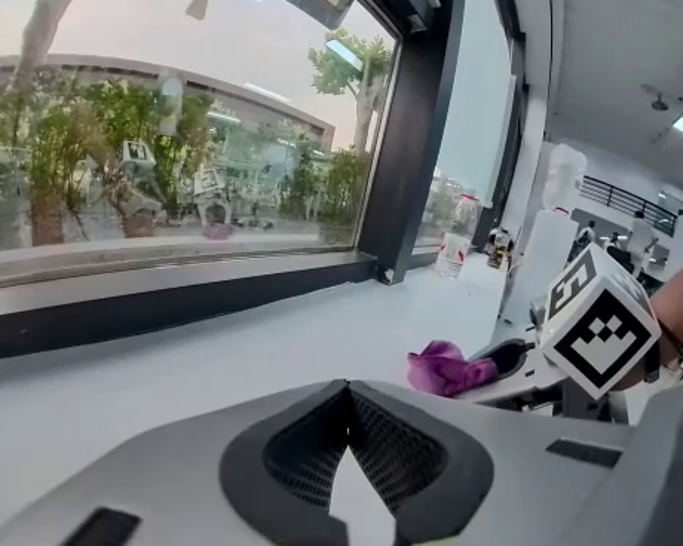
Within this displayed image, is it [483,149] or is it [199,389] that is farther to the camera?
[483,149]

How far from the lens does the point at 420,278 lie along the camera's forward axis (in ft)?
2.046

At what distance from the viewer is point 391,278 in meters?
0.504

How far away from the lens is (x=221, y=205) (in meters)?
0.316

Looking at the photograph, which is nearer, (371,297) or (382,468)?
(382,468)

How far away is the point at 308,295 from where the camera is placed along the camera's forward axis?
1.247ft

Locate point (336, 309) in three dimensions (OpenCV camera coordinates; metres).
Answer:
(-0.009, 0.060, 0.364)

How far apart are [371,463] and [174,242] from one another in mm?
347

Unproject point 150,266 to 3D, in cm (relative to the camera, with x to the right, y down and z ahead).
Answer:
(-25.5, -0.9, 24.8)

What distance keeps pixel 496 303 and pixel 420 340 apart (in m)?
0.409

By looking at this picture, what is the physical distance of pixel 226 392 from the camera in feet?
0.594

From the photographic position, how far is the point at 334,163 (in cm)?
43.8

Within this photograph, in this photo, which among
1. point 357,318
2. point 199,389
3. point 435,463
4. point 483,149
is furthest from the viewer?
point 483,149

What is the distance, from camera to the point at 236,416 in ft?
0.231

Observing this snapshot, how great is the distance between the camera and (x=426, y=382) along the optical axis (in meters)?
0.208

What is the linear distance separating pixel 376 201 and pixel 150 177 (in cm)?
43.2

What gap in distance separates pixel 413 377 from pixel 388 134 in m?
0.494

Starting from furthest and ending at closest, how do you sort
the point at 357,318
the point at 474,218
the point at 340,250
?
the point at 474,218
the point at 340,250
the point at 357,318

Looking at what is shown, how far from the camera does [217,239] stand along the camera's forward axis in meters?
0.328

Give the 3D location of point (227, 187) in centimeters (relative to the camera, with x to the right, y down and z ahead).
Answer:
(-17.4, -13.1, 31.2)

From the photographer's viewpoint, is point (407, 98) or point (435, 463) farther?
point (407, 98)

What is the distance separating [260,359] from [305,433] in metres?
0.180

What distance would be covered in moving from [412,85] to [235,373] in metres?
0.617
